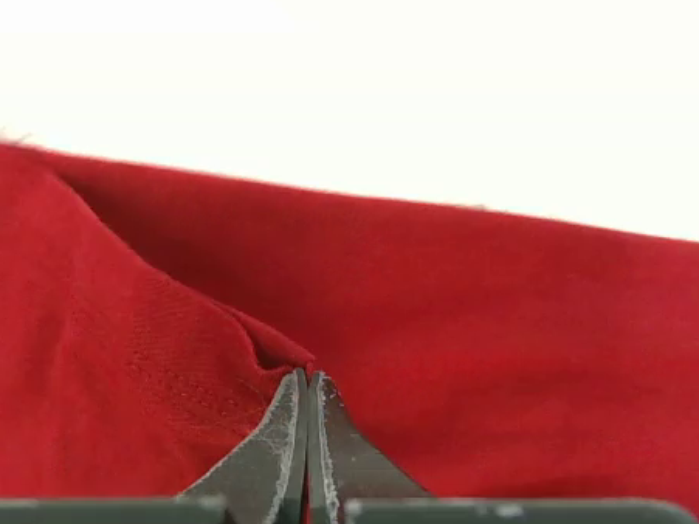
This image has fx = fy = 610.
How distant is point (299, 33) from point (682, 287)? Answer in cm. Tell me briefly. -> The vector from point (682, 287) to point (299, 33) has a length of 15.4 centimetres.
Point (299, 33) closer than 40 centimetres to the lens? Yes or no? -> yes
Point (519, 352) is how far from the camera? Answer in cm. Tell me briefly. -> Seen from the camera, point (519, 352) lies at a depth of 19.5 centimetres.
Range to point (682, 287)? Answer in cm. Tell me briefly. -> Point (682, 287) lies at roughly 20.8 centimetres from the camera.
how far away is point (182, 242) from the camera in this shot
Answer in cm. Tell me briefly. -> The estimated depth of point (182, 242) from the camera is 18.6 centimetres.
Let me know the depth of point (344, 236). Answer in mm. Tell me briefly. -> The depth of point (344, 236) is 191 millimetres.
